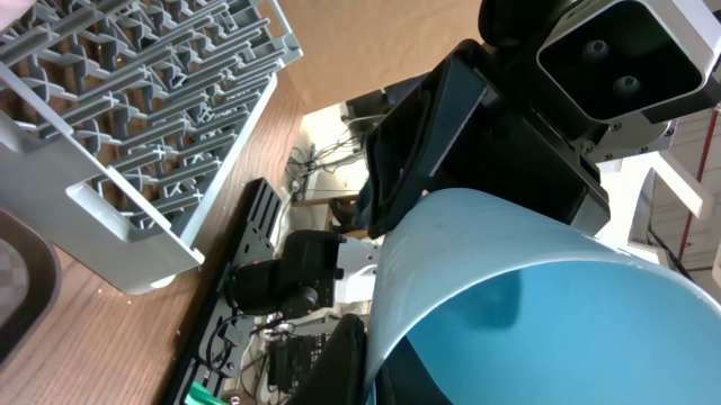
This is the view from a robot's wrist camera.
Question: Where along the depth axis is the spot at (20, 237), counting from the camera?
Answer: Approx. 272 millimetres.

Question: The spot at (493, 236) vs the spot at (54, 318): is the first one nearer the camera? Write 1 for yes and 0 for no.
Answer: 1

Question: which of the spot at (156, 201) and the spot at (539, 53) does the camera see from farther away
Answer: The spot at (156, 201).

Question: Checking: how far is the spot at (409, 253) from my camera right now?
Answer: Approx. 98 millimetres.

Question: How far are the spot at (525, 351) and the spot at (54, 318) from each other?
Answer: Approx. 345 millimetres.

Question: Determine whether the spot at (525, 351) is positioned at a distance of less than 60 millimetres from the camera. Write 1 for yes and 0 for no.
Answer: 0

